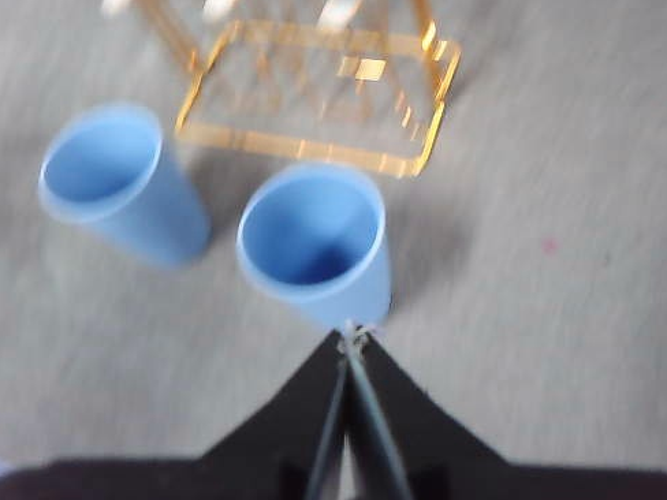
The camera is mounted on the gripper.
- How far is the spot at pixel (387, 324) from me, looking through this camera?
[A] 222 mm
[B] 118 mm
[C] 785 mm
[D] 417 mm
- [D] 417 mm
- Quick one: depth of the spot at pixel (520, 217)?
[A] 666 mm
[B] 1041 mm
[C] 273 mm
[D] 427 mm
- [D] 427 mm
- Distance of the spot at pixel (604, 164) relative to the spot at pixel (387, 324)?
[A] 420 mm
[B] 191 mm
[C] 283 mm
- [B] 191 mm
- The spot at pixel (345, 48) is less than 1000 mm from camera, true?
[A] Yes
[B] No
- [A] Yes
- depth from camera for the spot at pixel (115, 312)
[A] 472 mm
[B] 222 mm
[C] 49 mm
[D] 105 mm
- [A] 472 mm
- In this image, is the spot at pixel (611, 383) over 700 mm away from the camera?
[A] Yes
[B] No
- [B] No
